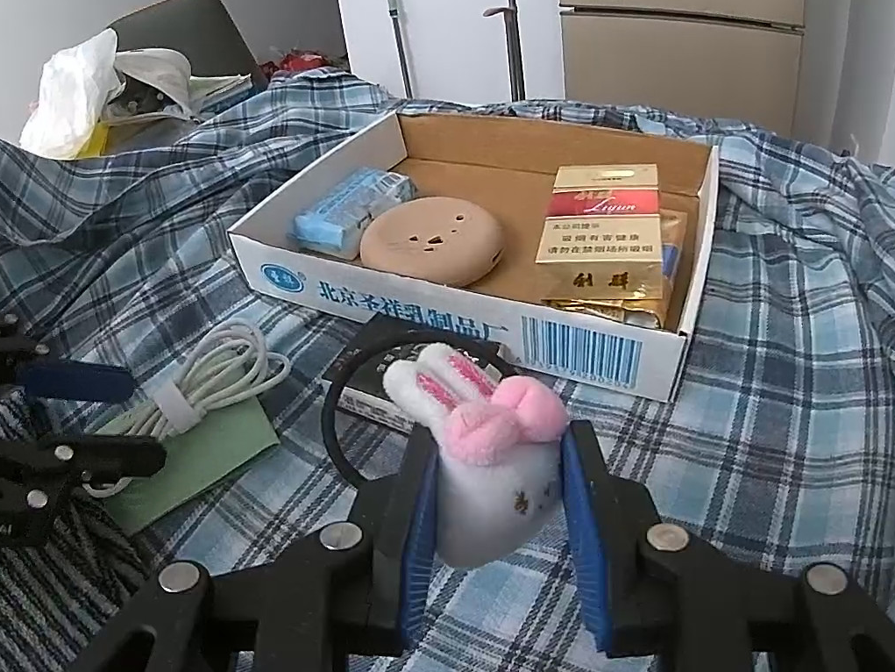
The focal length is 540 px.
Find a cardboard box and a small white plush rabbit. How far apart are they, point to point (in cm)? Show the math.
Cardboard box: at (497, 163), depth ≈ 38.5 cm
Small white plush rabbit: at (497, 432), depth ≈ 10.5 cm
Difference in the image plane ≈ 12.4 cm
Depth difference = 38.5 − 10.5 = 28.0 cm
Total distance = √(difference in the image plane² + depth difference²) = √(12.4² + 28.0²) = 30.6 cm
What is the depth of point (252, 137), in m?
0.442
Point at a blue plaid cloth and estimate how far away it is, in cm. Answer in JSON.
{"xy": [842, 421], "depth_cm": 19.1}
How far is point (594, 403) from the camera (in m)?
0.220
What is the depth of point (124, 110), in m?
0.491
